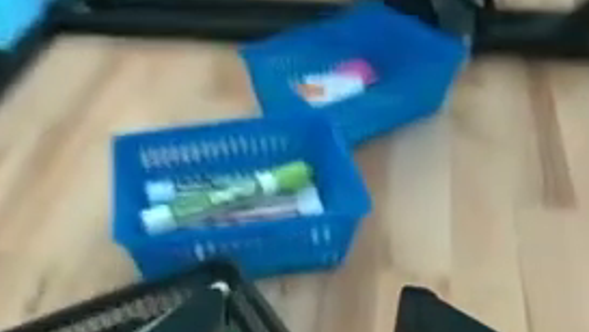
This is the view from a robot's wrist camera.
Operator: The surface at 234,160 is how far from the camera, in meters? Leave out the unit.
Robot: 0.501
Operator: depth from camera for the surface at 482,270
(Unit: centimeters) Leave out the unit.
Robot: 45.2
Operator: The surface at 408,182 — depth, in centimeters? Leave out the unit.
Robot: 52.6
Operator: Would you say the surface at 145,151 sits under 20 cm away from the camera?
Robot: No
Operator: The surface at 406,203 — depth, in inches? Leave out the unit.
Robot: 19.9
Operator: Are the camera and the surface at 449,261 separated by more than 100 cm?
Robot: No
